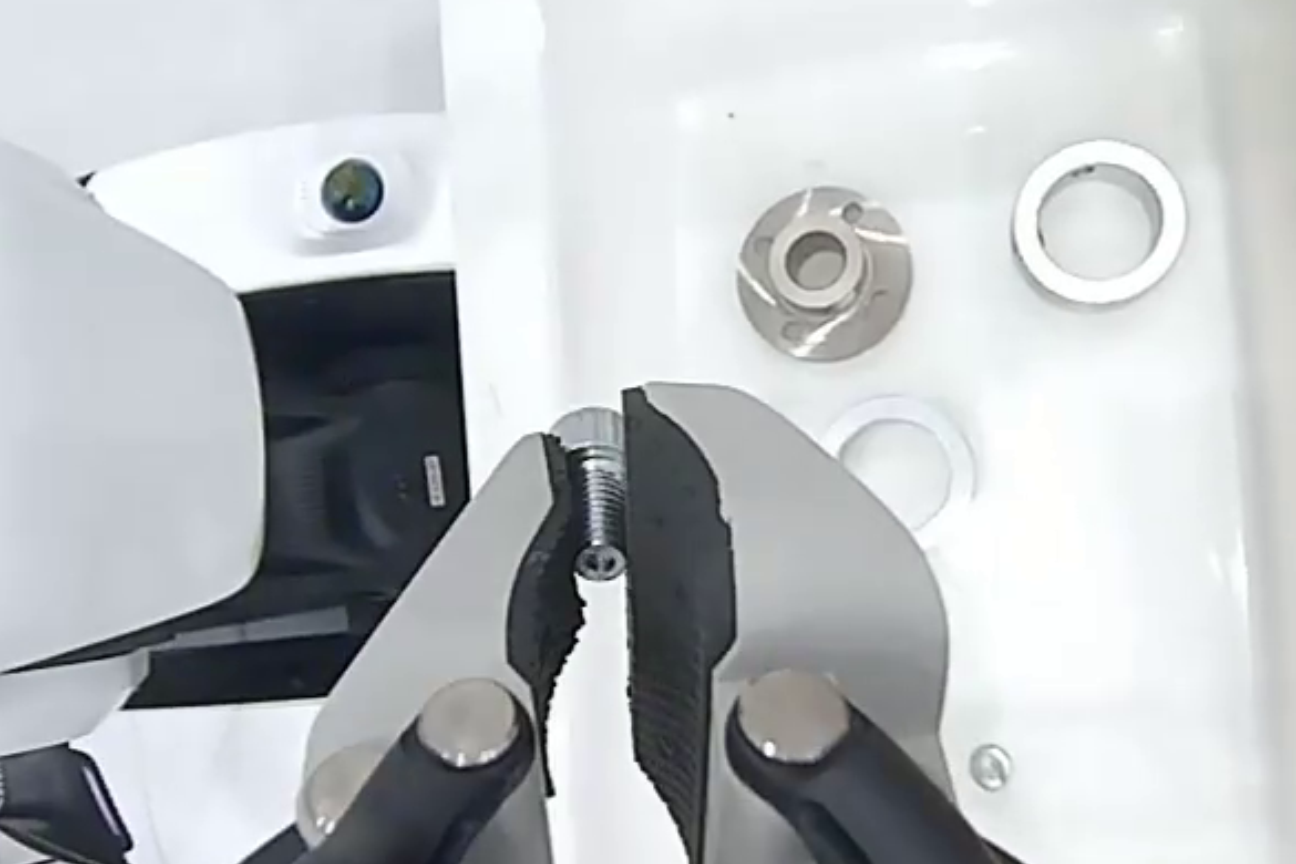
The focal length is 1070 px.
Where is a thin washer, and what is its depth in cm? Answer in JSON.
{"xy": [907, 450], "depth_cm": 33.7}
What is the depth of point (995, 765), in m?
0.327
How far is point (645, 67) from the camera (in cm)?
37.0
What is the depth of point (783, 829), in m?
0.082
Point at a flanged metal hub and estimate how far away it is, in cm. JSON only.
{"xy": [831, 273], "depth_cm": 33.8}
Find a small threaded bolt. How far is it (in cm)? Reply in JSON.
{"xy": [594, 492], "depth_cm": 12.6}
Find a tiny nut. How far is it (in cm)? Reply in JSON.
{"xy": [991, 763], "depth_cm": 32.7}
